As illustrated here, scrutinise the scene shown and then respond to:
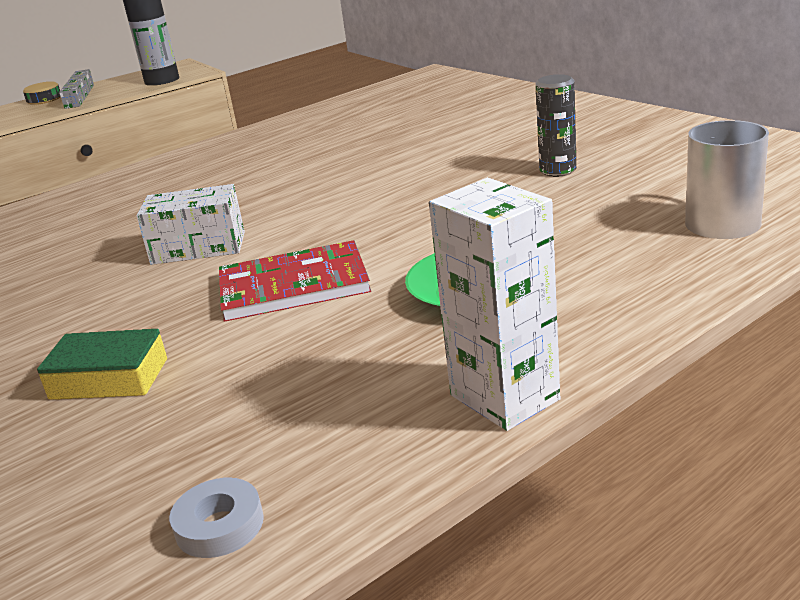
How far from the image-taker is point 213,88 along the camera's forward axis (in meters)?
2.230

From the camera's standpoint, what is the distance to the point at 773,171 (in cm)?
119.1

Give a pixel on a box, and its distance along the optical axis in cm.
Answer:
(498, 299), 71.1 cm

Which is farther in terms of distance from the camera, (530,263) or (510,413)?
(510,413)

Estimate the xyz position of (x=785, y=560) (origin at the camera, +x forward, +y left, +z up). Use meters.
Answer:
(1.712, -0.741, -0.501)

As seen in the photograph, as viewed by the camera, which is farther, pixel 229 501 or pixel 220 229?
pixel 220 229

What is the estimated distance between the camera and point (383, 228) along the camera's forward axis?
118.2cm

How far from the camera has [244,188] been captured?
137.7 cm

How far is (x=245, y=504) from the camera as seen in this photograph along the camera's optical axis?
0.702m

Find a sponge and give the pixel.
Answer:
(103, 364)

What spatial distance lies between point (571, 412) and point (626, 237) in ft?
1.169

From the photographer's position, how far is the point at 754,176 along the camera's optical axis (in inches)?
39.52

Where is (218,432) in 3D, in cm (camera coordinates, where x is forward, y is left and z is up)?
(82.4, 16.8, -12.3)

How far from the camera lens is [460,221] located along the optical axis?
71.0cm

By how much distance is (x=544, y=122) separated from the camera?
1230 millimetres

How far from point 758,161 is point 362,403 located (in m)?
0.530

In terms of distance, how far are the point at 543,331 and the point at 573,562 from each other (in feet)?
3.775

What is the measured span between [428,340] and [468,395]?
0.130 metres

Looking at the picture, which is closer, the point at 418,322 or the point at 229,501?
the point at 229,501
